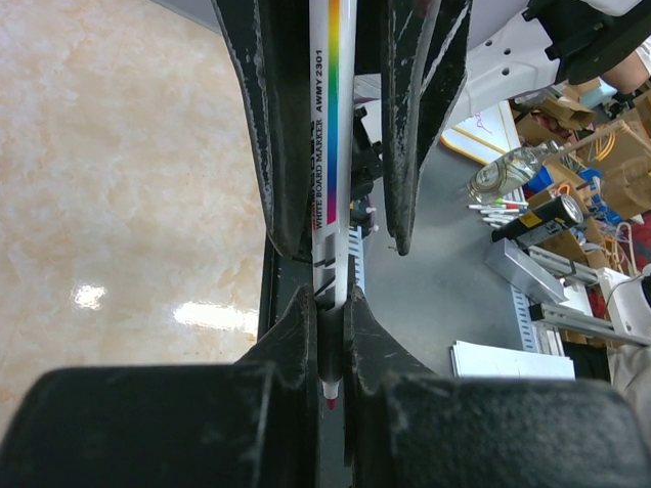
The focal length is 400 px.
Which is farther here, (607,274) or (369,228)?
(607,274)

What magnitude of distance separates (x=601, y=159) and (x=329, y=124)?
124.65 inches

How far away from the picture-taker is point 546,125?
2.857m

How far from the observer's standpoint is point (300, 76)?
0.118 metres

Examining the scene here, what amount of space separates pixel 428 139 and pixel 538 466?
0.113 m

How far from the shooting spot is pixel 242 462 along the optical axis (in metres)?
0.033

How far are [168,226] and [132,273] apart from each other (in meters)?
0.066

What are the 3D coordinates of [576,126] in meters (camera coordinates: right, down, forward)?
(1.811, -0.848, 2.828)

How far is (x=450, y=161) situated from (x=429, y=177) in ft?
0.316

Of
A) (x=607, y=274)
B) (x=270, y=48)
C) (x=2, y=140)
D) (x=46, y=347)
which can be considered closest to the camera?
(x=270, y=48)

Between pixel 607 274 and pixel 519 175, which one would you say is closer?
pixel 519 175

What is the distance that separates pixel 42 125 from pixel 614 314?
102.6 centimetres

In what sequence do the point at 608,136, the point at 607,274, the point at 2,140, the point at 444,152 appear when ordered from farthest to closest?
the point at 608,136 → the point at 607,274 → the point at 444,152 → the point at 2,140

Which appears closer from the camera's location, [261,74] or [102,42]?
[261,74]

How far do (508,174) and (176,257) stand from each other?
57.7 cm

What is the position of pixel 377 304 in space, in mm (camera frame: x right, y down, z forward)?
(72, 83, 552)

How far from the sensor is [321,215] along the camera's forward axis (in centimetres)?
10.8

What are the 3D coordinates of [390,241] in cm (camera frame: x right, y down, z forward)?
(10.0, -0.3, 61.4)

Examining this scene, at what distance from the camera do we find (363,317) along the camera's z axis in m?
0.108

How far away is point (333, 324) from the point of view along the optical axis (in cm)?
10.4

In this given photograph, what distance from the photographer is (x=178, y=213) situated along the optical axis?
0.455 metres

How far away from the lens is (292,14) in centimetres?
10.8

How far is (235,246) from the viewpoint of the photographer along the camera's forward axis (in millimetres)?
478
